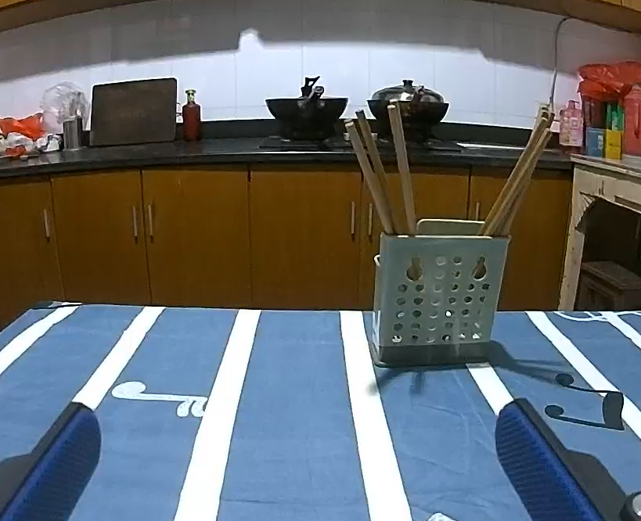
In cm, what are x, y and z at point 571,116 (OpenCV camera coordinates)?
(117.9, -67.9, 195.9)

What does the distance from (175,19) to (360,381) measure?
201.8 centimetres

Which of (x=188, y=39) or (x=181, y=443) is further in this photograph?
(x=188, y=39)

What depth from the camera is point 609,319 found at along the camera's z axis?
602 mm

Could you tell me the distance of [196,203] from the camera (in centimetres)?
158.6

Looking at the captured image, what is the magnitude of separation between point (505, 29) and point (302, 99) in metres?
1.114

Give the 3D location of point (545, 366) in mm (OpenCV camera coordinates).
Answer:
(252, 116, 484)

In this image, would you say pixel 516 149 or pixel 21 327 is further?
pixel 516 149

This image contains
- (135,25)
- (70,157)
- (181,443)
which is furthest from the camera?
(135,25)

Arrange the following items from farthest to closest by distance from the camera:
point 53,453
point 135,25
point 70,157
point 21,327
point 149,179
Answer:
1. point 135,25
2. point 70,157
3. point 149,179
4. point 21,327
5. point 53,453

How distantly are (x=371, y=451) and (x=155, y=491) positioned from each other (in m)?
0.168

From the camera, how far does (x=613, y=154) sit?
1.862 metres

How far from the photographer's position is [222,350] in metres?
0.516

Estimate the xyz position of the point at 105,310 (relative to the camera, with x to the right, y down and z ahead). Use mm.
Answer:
(-291, 66, 603)

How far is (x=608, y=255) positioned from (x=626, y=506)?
1869 mm

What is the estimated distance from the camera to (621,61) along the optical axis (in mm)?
1966

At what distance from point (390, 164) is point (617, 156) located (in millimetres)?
1166

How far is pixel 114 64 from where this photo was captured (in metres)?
1.958

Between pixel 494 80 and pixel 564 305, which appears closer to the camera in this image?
pixel 564 305

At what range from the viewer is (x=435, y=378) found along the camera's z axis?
46.5cm

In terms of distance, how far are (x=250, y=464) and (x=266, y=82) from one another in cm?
192.2

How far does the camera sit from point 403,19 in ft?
6.357

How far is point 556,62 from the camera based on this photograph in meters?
1.982
